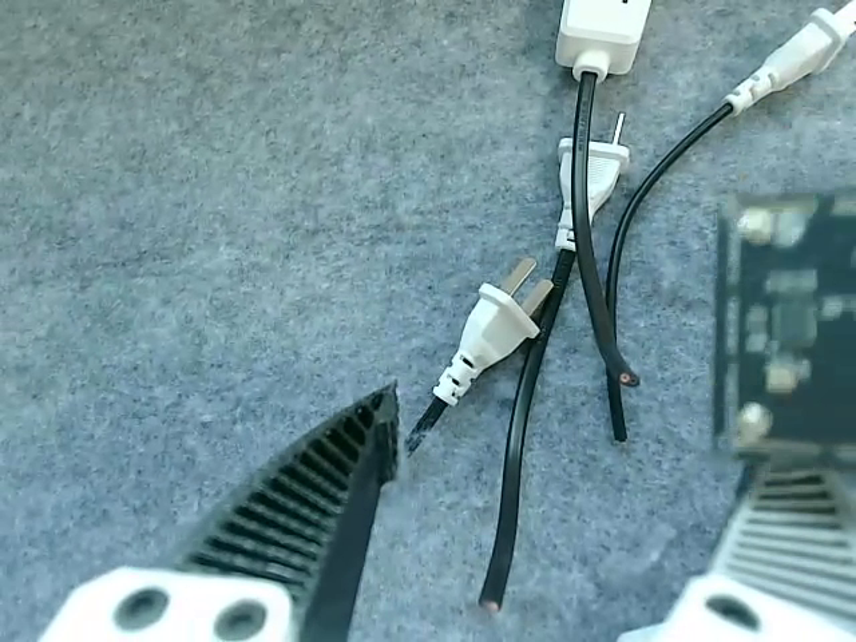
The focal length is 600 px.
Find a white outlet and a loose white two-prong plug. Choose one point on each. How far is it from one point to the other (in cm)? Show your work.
White outlet: at (602, 27), depth ≈ 24.4 cm
Loose white two-prong plug: at (498, 325), depth ≈ 21.6 cm
Difference across the image ≈ 12.8 cm
Depth difference = 24.4 − 21.6 = 2.8 cm
Total distance = √(difference across the image² + depth difference²) = √(12.8² + 2.8²) = 13.1 cm
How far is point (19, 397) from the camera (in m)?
0.253
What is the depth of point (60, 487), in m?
0.235
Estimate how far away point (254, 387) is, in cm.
23.5
